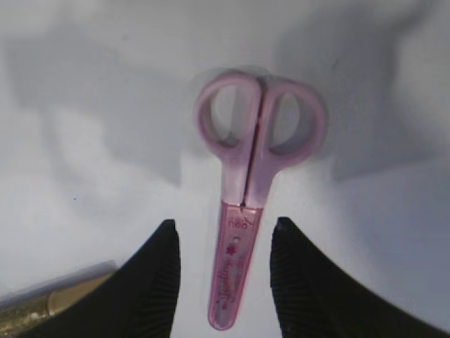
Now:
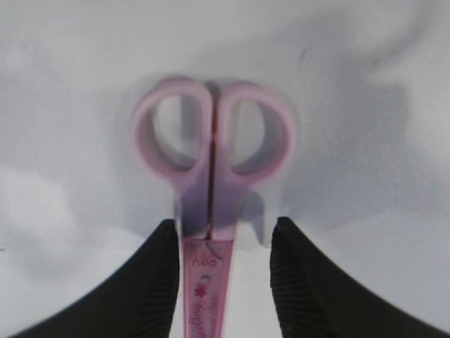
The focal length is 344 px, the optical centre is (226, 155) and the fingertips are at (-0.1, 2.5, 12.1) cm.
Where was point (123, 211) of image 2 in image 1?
[178, 172]
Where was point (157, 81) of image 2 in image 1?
[218, 73]
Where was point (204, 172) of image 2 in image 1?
[247, 150]
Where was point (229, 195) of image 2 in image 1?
[264, 171]
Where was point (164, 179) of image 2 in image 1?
[215, 153]
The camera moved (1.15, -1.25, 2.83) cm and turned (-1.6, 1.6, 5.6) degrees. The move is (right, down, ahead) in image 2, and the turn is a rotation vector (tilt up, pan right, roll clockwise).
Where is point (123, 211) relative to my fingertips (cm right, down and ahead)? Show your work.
Match in image 1: (178, 172)
Lens distortion: small
Corrected for the turn = (178, 172) rotated by (1.6, -1.6, -5.6) degrees = (170, 168)
Parallax in x = 170 - 123 = 47 px
Pixels from centre = 170 - 226 = -56 px
Depth = (focal length × move right - pixels from centre × move ahead) / parallax = (344 × 1.15 - (-56) × 2.83) / 47 = (395.6 - (-158.48)) / 47 = 554.08 / 47 = 11.8 cm
Right of the camera = (x - centre x) × depth / focal length = (123 - 226) × 11.8 / 344 = -3.5 cm
Down from the camera = (y - centre y) × depth / focal length = (211 - 155) × 11.8 / 344 = 1.9 cm
From the fingertips = (right, down, depth) - fingertips = (-3.5, 1.9, 11.8) - (-0.1, 2.5, 12.1) = (-3.4, -0.6, -0.3) cm
Would the fingertips close on that exact spot? maybe
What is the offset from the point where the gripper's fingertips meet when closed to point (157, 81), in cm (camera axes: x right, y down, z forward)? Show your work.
Match in image 1: (218, 73)
Lens distortion: small
Corrected for the turn = (218, 73) rotated by (1.6, -1.6, -5.6) degrees = (200, 64)
Parallax in x = 200 - 157 = 43 px
Pixels from centre = 200 - 226 = -26 px
Depth = (focal length × move right - pixels from centre × move ahead) / parallax = (344 × 1.15 - (-26) × 2.83) / 43 = (395.6 - (-73.58)) / 43 = 469.18 / 43 = 10.9 cm
Right of the camera = (x - centre x) × depth / focal length = (157 - 226) × 10.9 / 344 = -2.2 cm
Down from the camera = (y - centre y) × depth / focal length = (81 - 155) × 10.9 / 344 = -2.3 cm
From the fingertips = (right, down, depth) - fingertips = (-2.2, -2.3, 10.9) - (-0.1, 2.5, 12.1) = (-2.1, -4.8, -1.2) cm
Would the fingertips close on that exact spot? no
